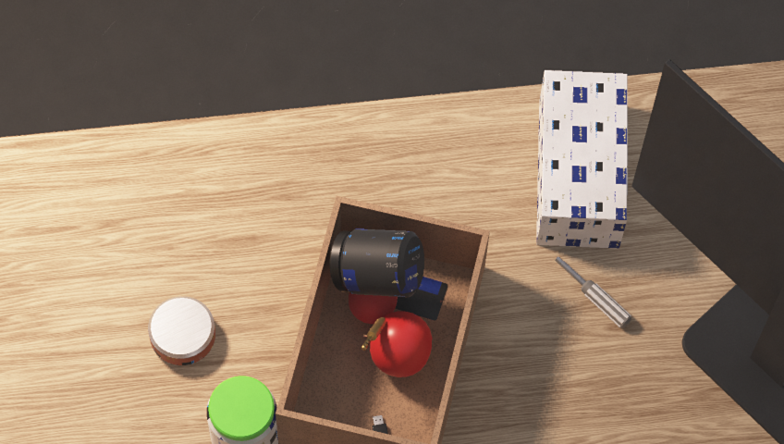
[request] what is distance of the can at pixel x=181, y=330 to the camera
(Unit: centimeters) Digits only.
[reply] 293
[request] Can you tell how far pixel x=324, y=240 is from the camera in centimeters? Digits only.
[reply] 289
[request] How far from the camera would you say the box at pixel x=582, y=159 is in centimeters? Digits only.
[reply] 297
